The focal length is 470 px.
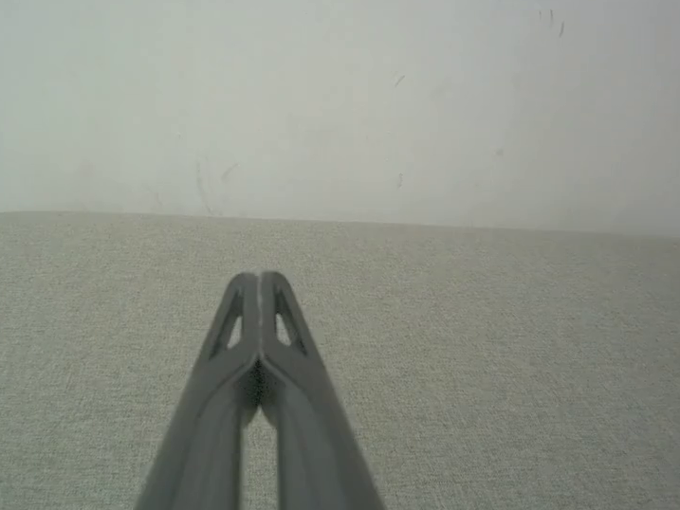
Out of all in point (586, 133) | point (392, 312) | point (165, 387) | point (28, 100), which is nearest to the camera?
point (165, 387)

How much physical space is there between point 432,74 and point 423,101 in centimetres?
3.4

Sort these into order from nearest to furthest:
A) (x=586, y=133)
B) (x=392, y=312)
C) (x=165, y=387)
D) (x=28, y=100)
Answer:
1. (x=165, y=387)
2. (x=392, y=312)
3. (x=28, y=100)
4. (x=586, y=133)

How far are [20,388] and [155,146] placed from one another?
14.70 inches

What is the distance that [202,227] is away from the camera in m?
0.428

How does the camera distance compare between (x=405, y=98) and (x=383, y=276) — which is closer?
(x=383, y=276)

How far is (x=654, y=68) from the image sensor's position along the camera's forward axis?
59.9cm

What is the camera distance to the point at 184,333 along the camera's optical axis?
0.296 m

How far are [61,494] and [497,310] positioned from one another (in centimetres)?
28.9

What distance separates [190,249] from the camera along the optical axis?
15.31 inches

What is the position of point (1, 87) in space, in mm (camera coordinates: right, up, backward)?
(-390, 192, -476)

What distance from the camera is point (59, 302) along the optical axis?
309 mm

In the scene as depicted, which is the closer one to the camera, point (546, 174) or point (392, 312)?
point (392, 312)

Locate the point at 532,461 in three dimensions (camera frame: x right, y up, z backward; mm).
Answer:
(94, -102, -253)

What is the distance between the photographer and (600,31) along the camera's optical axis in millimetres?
560

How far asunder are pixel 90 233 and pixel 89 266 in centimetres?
6.6

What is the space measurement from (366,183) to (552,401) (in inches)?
15.44

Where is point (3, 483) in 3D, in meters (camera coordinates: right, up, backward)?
(-0.156, -0.108, -0.204)

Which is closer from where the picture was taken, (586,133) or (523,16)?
(523,16)

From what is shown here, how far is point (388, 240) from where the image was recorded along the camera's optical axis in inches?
17.12

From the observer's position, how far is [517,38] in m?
0.547

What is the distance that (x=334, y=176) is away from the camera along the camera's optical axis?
614 mm

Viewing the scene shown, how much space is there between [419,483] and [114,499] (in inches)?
5.53
